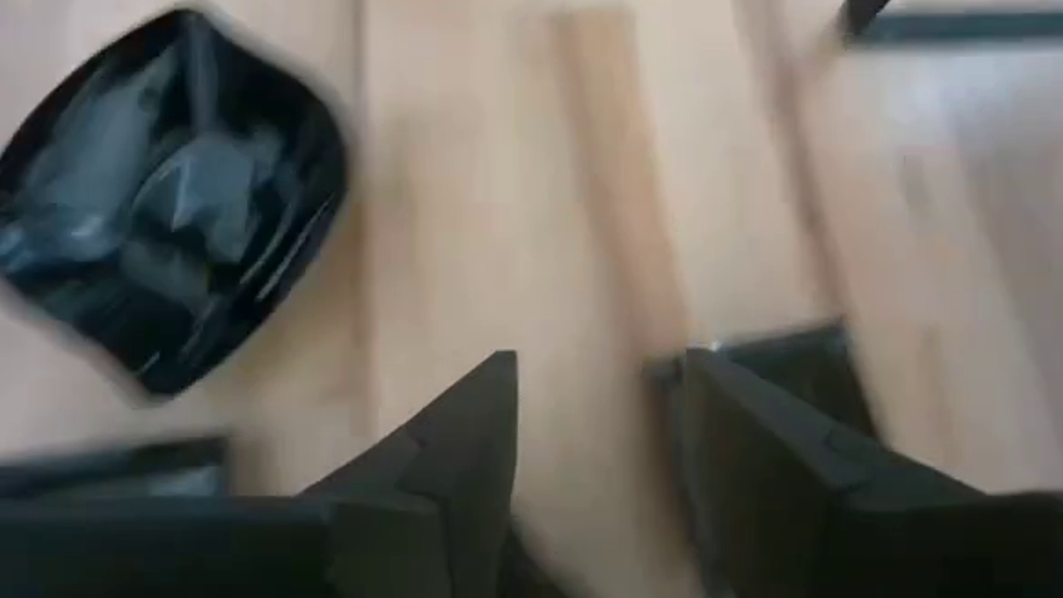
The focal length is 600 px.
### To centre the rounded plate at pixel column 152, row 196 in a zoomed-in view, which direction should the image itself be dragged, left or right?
right

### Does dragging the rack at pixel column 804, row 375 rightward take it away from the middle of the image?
yes

